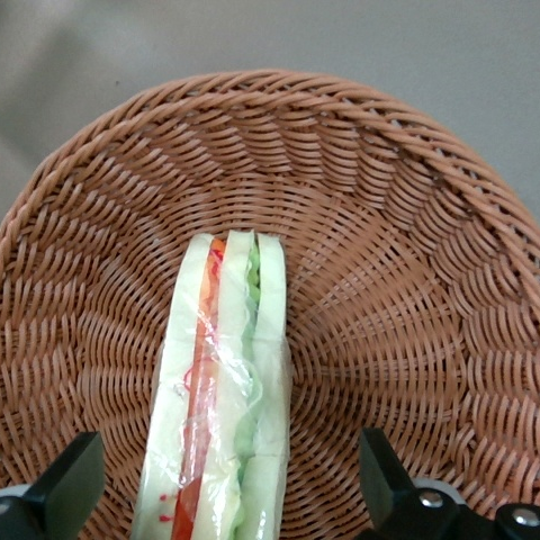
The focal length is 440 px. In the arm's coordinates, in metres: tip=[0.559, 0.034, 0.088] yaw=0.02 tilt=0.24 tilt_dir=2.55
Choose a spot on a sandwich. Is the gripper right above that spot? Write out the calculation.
Sandwich: pixel (222, 372)
Spot straight below the gripper: (228, 416)
Gap right in the picture ~ -0.004 m
Gap up in the picture ~ 0.014 m
Picture right, in the arm's axes = (cos(yaw), sin(yaw)) = (cos(0.02), sin(0.02)) = (1.000, 0.020)
Picture up, in the arm's axes = (-sin(yaw), cos(yaw)) = (-0.020, 1.000)
Move = gap right * picture right + gap up * picture up = -0.004 * (1.000, 0.020) + 0.014 * (-0.020, 1.000) = (-0.004, 0.014) m
Goal = tip + move = (0.559, 0.034) + (-0.004, 0.014) = (0.555, 0.048) m
Length of the move = sqrt((-0.004)**2 + 0.014**2) = 0.015 m
Lined up (within 0.02 m)? 0.015 < 0.02, so yes
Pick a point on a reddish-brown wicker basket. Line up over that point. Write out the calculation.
Reddish-brown wicker basket: pixel (426, 282)
Spot straight below the gripper: (228, 416)
Gap right in the picture ~ 0.084 m
Gap up in the picture ~ 0.046 m
Picture right, in the arm's axes = (cos(yaw), sin(yaw)) = (cos(0.02), sin(0.02)) = (1.000, 0.020)
Picture up, in the arm's axes = (-sin(yaw), cos(yaw)) = (-0.020, 1.000)
Move = gap right * picture right + gap up * picture up = 0.084 * (1.000, 0.020) + 0.046 * (-0.020, 1.000) = (0.083, 0.048) m
Goal = tip + move = (0.559, 0.034) + (0.083, 0.048) = (0.642, 0.082) m
Length of the move = sqrt(0.083**2 + 0.048**2) = 0.096 m
Lined up before moving (within 0.02 m)? 0.096 >= 0.02, so no
